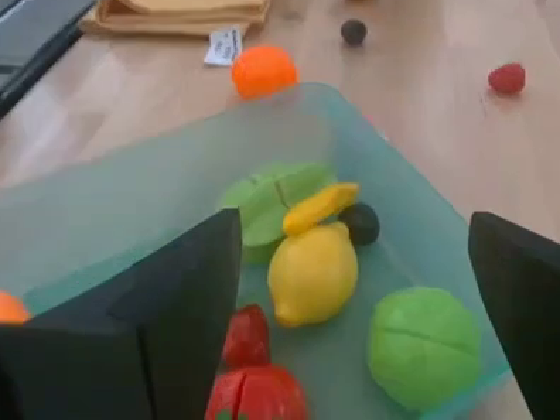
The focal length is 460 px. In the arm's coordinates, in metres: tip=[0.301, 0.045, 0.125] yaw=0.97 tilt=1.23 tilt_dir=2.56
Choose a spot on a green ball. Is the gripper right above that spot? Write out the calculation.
Green ball: pixel (424, 333)
Spot straight below the gripper: below the image
Gap right in the image ≈ 0.027 m
Gap up in the image ≈ 0.024 m
Image right, in the arm's axes = (cos(yaw), sin(yaw)) = (cos(0.97), sin(0.97)) = (0.565, 0.825)
Image up, in the arm's axes = (-sin(yaw), cos(yaw)) = (-0.825, 0.565)
Move = gap right × image right + gap up × image up = 0.027 × (0.565, 0.825) + 0.024 × (-0.825, 0.565) = (-0.005, 0.036) m
Goal = tip + move = (0.301, 0.045) + (-0.005, 0.036) = (0.296, 0.081) m
Length of the move = √((-0.005)² + 0.036²) = 0.036 m
Lined up (within 0.02 m)? 0.036 ≥ 0.02, so no
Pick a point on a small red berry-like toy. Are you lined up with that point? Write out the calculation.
Small red berry-like toy: pixel (506, 78)
Spot straight below the gripper: below the image
Gap right in the image ≈ 0.134 m
Gap up in the image ≈ 0.243 m
Image right, in the arm's axes = (cos(yaw), sin(yaw)) = (cos(0.97), sin(0.97)) = (0.565, 0.825)
Image up, in the arm's axes = (-sin(yaw), cos(yaw)) = (-0.825, 0.565)
Move = gap right × image right + gap up × image up = 0.134 × (0.565, 0.825) + 0.243 × (-0.825, 0.565) = (-0.125, 0.248) m
Goal = tip + move = (0.301, 0.045) + (-0.125, 0.248) = (0.176, 0.293) m
Length of the move = √((-0.125)² + 0.248²) = 0.278 m
Lined up (within 0.02 m)? 0.278 ≥ 0.02, so no
